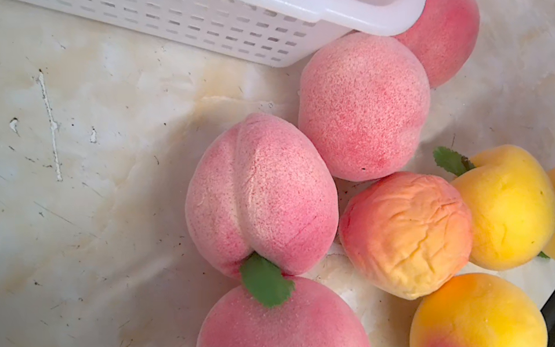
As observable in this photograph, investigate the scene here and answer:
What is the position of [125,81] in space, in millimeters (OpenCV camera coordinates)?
(-85, -49, 236)

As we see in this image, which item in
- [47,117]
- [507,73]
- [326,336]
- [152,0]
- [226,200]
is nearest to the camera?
[326,336]

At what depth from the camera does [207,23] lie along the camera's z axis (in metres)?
0.211

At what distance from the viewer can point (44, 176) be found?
207mm

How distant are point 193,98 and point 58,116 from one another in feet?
0.231

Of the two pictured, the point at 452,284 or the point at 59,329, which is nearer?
the point at 59,329

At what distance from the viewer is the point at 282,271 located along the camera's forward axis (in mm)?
179

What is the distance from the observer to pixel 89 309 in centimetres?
19.5

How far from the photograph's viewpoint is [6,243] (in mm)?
193

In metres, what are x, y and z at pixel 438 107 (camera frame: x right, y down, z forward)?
(0.141, -0.054, 0.324)

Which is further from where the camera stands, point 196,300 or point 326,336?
point 196,300

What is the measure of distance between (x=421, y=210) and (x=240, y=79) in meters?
0.142

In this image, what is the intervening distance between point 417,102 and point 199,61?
0.138 meters

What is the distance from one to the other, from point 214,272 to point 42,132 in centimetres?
10.9

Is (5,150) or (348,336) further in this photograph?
(5,150)

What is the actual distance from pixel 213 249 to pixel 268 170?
0.135ft

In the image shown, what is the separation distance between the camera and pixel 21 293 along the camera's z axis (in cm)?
18.9

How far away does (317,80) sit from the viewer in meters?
0.213

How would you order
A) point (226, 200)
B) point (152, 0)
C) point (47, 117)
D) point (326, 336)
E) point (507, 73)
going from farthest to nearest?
point (507, 73)
point (47, 117)
point (152, 0)
point (226, 200)
point (326, 336)

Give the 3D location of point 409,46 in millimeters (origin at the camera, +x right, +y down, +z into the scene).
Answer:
(92, -82, 260)

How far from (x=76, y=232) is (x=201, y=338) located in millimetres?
87

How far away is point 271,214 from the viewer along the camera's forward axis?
0.542 feet

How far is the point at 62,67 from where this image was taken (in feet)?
0.741
